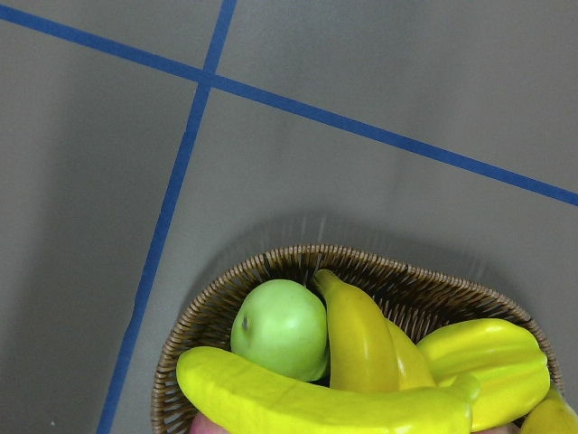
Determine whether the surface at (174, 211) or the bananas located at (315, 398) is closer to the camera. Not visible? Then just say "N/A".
The bananas located at (315, 398)
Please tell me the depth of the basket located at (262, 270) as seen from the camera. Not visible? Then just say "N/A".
301 millimetres
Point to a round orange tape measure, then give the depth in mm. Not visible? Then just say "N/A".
N/A
